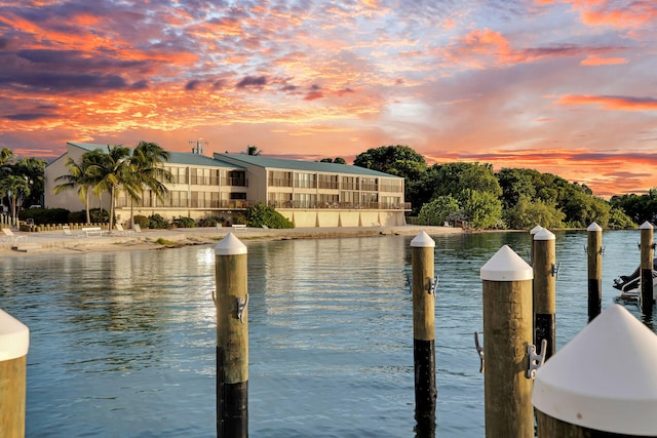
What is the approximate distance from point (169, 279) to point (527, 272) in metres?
24.8

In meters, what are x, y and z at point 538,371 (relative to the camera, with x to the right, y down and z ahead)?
(0.80, 0.58, 2.33)

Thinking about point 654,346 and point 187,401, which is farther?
point 187,401

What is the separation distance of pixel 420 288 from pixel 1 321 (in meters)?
7.99

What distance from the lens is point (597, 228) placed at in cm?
1784

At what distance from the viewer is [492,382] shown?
6.39 meters

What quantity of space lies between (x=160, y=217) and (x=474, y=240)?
114ft

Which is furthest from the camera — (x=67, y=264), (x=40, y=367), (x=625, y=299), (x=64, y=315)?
(x=67, y=264)

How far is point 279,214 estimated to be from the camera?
7669cm

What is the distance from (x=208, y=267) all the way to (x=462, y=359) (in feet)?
75.4

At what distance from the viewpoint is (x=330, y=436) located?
967 cm

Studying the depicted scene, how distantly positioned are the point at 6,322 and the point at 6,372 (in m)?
0.28

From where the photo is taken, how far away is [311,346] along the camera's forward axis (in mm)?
15242

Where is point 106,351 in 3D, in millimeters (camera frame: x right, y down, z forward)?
(-5451, 3248, 15000)

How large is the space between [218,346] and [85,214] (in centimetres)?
6100

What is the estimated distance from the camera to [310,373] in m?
12.9

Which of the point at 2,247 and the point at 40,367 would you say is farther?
the point at 2,247

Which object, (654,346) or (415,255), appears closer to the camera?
(654,346)

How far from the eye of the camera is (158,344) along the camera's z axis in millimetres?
15625

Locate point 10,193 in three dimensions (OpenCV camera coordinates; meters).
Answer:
(-37.14, -3.00, 71.50)

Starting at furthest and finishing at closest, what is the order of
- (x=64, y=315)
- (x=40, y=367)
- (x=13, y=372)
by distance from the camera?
1. (x=64, y=315)
2. (x=40, y=367)
3. (x=13, y=372)

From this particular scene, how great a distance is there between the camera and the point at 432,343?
10.4 meters

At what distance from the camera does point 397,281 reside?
28.7m
